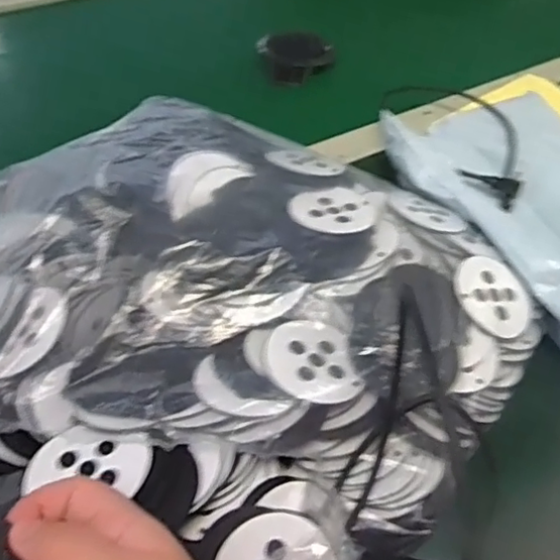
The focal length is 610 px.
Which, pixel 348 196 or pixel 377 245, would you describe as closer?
pixel 377 245

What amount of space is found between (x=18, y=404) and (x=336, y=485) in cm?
18.7

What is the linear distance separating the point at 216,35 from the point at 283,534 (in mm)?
862

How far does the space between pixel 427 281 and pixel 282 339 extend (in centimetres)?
10.2

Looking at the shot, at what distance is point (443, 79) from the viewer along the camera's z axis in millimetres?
1172

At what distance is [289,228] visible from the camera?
16.10 inches

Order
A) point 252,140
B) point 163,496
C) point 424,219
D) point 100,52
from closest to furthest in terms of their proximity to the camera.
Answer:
point 163,496
point 424,219
point 252,140
point 100,52

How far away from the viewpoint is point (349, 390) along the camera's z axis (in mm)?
357

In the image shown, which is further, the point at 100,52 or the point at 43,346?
the point at 100,52

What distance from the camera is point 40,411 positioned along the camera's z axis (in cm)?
36.7

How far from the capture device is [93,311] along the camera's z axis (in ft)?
1.356

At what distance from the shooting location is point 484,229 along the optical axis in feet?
1.487

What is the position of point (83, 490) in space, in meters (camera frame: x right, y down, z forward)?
(-0.087, 0.094, 0.289)

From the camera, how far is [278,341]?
14.58 inches

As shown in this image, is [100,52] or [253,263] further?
[100,52]

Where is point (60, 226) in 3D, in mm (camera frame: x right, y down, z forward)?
(-137, -35, 401)

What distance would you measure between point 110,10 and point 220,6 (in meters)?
0.172

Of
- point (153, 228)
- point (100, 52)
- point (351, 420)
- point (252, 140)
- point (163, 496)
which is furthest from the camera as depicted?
point (100, 52)

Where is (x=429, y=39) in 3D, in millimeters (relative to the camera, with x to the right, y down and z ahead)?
(280, -449, 1103)

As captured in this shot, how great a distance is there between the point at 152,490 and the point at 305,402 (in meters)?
0.090

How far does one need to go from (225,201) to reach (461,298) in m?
0.175

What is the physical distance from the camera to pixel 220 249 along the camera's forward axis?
390 millimetres

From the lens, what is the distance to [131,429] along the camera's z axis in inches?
13.75
